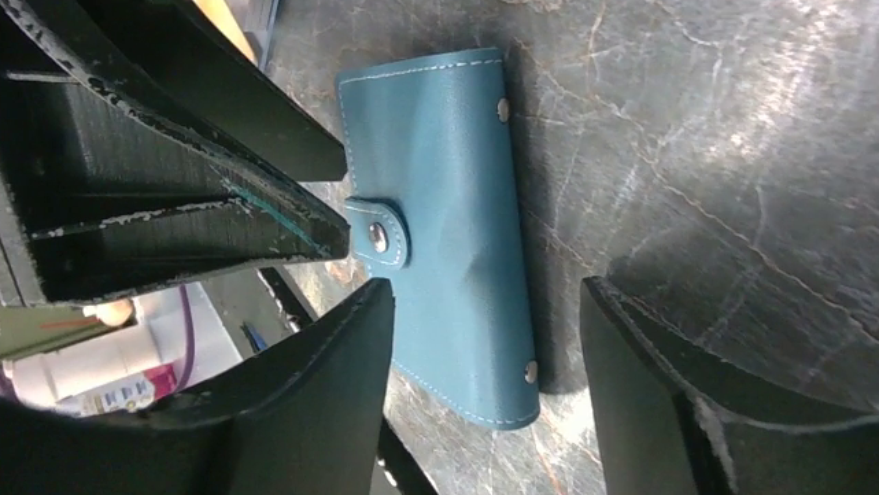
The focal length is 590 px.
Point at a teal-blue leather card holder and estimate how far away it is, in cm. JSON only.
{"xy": [432, 210], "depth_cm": 16.6}
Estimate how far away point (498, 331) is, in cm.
16.1
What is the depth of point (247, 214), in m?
0.170
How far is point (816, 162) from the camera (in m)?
0.103
